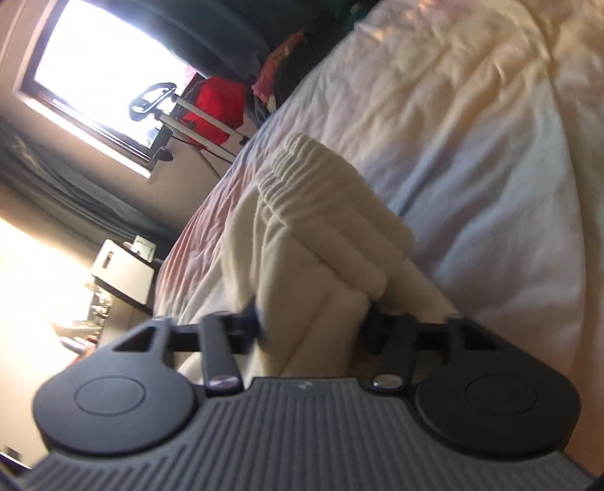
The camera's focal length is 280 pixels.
the point at <369, 59> camera distance (cm): 38.1
farther of the point at <459, 394> and the point at <202, 22>: point at <202, 22>
the point at <186, 176> camera distance (cm): 168.3
camera-to-point at <289, 118> distance (cm): 50.6
depth reading for the point at <130, 106> (cm): 87.4
